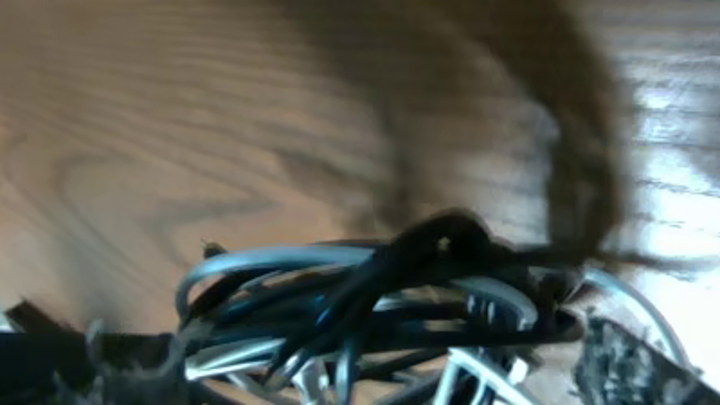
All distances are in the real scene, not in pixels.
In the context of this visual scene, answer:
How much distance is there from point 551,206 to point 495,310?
0.027 metres

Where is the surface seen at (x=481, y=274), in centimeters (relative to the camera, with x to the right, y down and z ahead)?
(2.6, 1.5, 12.7)

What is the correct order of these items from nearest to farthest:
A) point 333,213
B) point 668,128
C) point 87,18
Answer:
point 668,128
point 333,213
point 87,18

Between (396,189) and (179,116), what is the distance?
0.337 ft

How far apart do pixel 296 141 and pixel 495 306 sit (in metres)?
0.084

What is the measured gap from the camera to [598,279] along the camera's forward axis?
130 mm

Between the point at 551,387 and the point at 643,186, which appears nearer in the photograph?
the point at 643,186

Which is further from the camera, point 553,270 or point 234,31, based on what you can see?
point 234,31

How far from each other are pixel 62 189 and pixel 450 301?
0.970 ft

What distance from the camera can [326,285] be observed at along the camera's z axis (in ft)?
0.419

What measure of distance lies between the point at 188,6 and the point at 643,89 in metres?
0.140

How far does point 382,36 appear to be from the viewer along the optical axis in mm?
140

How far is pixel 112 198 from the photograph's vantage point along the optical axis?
0.302 m

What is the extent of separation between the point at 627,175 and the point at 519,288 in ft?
0.109

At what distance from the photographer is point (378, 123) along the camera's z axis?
6.07 inches

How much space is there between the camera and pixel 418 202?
158 mm

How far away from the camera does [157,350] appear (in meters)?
0.088

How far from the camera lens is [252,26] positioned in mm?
169

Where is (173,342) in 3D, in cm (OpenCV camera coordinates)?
(-2.9, 2.2, 9.2)

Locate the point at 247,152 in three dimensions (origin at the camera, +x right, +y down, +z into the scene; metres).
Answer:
(-0.039, -0.017, 0.201)

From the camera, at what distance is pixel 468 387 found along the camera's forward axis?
137 millimetres

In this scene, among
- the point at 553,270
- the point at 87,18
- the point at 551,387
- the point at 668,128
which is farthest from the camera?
the point at 87,18

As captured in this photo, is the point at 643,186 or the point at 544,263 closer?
the point at 643,186
